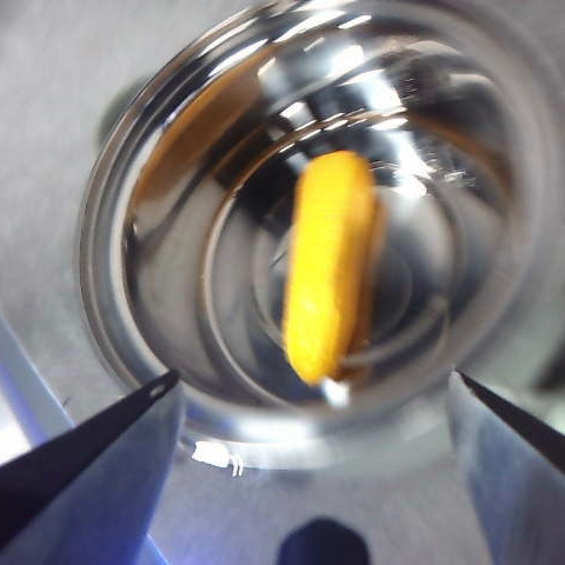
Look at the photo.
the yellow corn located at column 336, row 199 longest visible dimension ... 13.1 centimeters
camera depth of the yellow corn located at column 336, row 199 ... 28.7 centimeters
